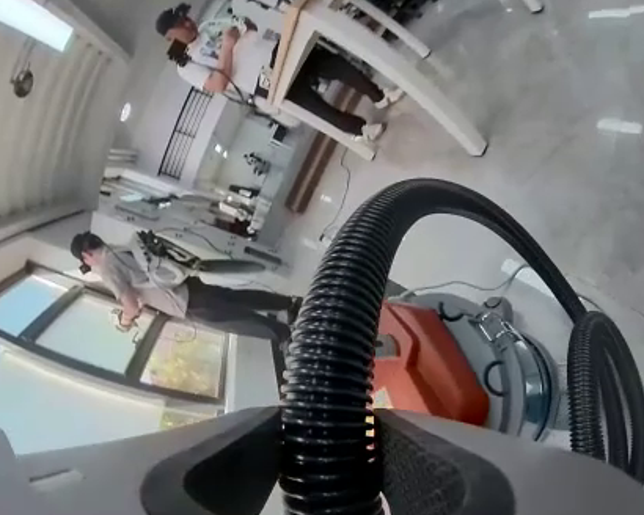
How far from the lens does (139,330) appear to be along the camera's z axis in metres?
1.591

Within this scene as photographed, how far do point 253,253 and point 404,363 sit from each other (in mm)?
2163

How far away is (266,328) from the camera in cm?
147.8

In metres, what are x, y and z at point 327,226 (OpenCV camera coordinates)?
(0.041, -0.232, 1.797)

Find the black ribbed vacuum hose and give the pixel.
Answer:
(333, 402)

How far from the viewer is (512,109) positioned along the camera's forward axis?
649 millimetres

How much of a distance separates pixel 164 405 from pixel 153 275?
0.824 meters

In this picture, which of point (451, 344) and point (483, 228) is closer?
point (451, 344)

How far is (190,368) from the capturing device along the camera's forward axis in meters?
1.570

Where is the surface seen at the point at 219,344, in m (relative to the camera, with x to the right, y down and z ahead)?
(-0.951, 0.779, 1.982)

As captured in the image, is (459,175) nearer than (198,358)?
Yes

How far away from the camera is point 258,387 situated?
1.292 metres

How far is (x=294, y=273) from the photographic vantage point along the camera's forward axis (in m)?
2.060

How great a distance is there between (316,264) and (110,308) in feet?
5.989

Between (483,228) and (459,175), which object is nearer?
(483,228)

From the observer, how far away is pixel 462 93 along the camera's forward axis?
0.917m

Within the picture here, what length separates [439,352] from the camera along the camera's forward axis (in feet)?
0.758

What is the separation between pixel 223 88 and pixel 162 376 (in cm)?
188.4
